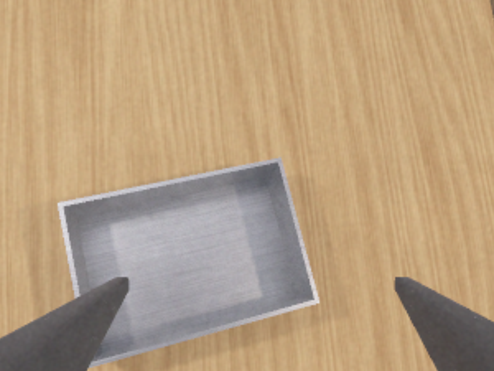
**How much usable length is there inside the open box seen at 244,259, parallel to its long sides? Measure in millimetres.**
149

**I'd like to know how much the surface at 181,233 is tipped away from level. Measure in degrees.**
0

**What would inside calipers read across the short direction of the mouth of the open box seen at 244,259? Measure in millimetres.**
100

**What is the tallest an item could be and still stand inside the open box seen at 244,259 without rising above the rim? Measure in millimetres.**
49

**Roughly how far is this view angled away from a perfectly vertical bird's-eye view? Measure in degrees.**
15

